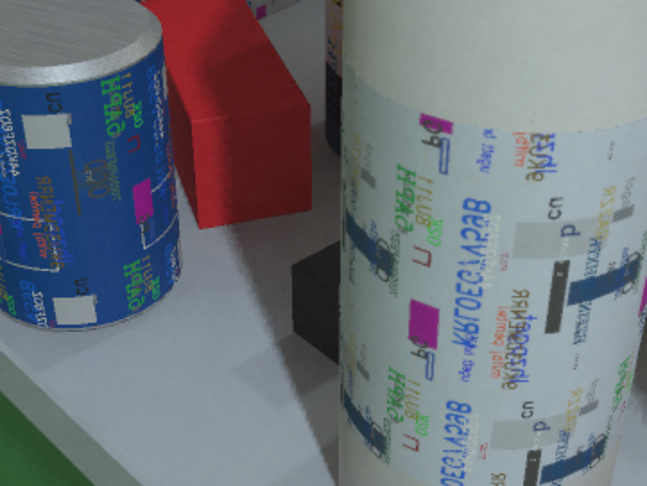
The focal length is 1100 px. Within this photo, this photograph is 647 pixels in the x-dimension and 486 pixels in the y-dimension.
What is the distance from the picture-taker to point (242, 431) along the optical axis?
1.250ft

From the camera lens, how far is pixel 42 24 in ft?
1.266

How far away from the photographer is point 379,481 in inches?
12.65

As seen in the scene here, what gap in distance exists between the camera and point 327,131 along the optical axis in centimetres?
52.3

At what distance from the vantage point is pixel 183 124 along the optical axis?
0.467m

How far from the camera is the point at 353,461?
0.332 m

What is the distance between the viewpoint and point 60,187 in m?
0.382

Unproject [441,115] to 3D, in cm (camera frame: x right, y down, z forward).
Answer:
(2.6, -2.8, 24.1)

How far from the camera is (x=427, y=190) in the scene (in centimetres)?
25.4
